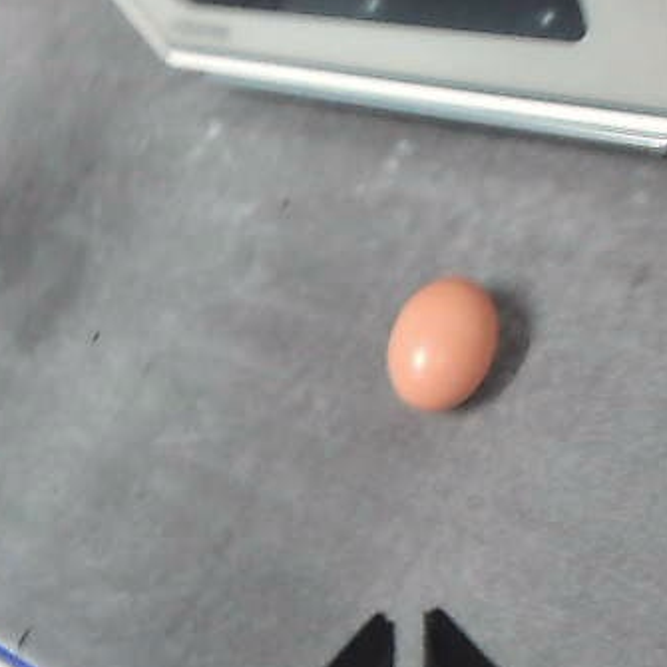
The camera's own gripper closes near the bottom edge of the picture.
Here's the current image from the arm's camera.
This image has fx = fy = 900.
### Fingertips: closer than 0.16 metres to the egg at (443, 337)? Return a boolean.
False

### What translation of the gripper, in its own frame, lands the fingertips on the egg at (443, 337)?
Right: 0.015 metres / down: 0.025 metres / forward: 0.239 metres

